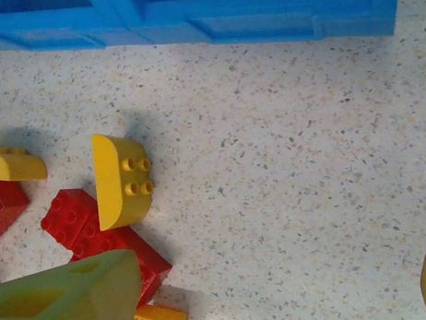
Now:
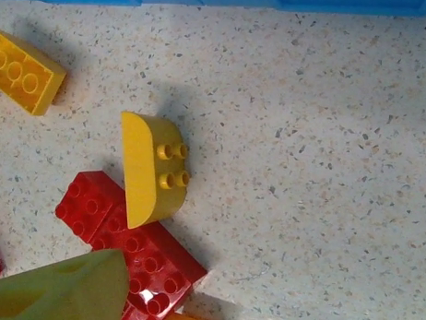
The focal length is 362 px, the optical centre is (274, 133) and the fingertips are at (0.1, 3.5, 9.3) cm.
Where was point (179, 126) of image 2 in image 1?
[143, 145]
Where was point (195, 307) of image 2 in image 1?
[163, 298]
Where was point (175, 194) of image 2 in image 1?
[140, 200]
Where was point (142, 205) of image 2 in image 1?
[111, 210]
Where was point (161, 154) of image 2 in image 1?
[126, 166]
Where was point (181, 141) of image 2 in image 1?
[145, 156]
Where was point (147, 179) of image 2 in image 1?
[114, 188]
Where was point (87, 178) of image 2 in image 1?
[67, 194]
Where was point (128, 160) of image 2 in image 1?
[98, 174]
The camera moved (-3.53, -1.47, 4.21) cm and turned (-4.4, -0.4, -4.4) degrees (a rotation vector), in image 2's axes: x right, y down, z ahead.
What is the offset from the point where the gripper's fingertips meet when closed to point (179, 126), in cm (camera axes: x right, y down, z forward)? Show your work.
In image 1: (143, 145)
Lens distortion: small
Corrected for the turn = (143, 145) rotated by (4.4, 0.4, 4.4) degrees = (146, 107)
Disparity in x = 146 - 179 = -33 px
Pixels from centre = 146 - 274 = -128 px
Depth = (focal length * move right - pixels from centre * move ahead) / disparity = (362 * (-3.53) - (-128) * 4.21) / (-33) = (-1277.86 - (-538.88)) / (-33) = -738.98 / (-33) = 22.4 cm
Right of the camera = (x - centre x) * depth / focal length = (179 - 274) * 22.4 / 362 = -5.9 cm
Down from the camera = (y - centre y) * depth / focal length = (126 - 133) * 22.4 / 362 = -0.4 cm
From the fingertips = (right, down, depth) - fingertips = (-5.9, -0.4, 22.4) - (0.1, 3.5, 9.3) = (-6.0, -3.9, 13.1) cm
Would the fingertips close on that exact spot? no
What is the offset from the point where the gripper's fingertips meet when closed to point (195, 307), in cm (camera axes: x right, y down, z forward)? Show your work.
In image 1: (163, 298)
Lens distortion: small
Corrected for the turn = (163, 298) rotated by (4.4, 0.4, 4.4) degrees = (158, 257)
Disparity in y = 257 - 307 = -50 px
Pixels from centre = 257 - 133 = 124 px
Depth = (focal length * move down - pixels from centre * move ahead) / disparity = (362 * (-1.47) - 124 * 4.21) / (-50) = (-532.14 - 522.04) / (-50) = -1054.18 / (-50) = 21.1 cm
Right of the camera = (x - centre x) * depth / focal length = (195 - 274) * 21.1 / 362 = -4.6 cm
Down from the camera = (y - centre y) * depth / focal length = (307 - 133) * 21.1 / 362 = 10.1 cm
From the fingertips = (right, down, depth) - fingertips = (-4.6, 10.1, 21.1) - (0.1, 3.5, 9.3) = (-4.7, 6.6, 11.8) cm
Would the fingertips close on that exact spot? no
